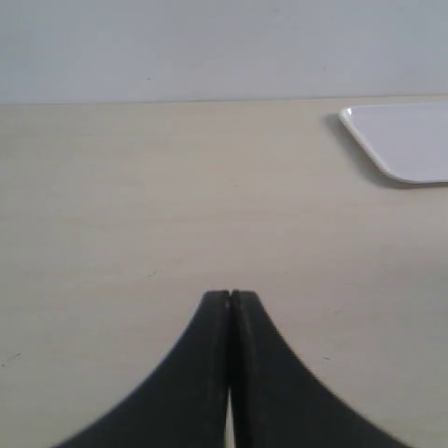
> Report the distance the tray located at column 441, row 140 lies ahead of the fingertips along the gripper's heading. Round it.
37 cm more.
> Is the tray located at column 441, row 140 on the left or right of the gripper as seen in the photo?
From what I can see, right.
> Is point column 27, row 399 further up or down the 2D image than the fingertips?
Point column 27, row 399 is further down in the 2D image.
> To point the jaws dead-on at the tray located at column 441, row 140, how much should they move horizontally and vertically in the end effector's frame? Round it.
Move 22 cm to the right and 4 cm down.
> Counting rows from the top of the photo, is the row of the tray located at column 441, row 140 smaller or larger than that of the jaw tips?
The row number is smaller for the tray located at column 441, row 140.
